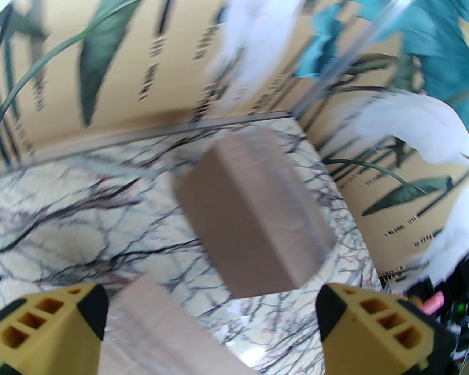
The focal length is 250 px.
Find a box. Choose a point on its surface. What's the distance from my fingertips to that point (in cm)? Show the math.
Where the fingertips would meet: at (200, 292), depth ≈ 9.2 cm
Box: at (262, 229), depth ≈ 29.9 cm
Forward = object depth - fingertip depth = 29.9 - 9.2 = 20.7 cm
Right of the fingertips ≈ 6.8 cm
Down from the fingertips ≈ 1.6 cm
Total distance = √(forward² + right² + down²) = √(20.7² + 6.8² + 1.6²) = 21.8 cm
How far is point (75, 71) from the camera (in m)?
0.282
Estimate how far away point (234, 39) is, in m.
0.387
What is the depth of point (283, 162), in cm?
36.6
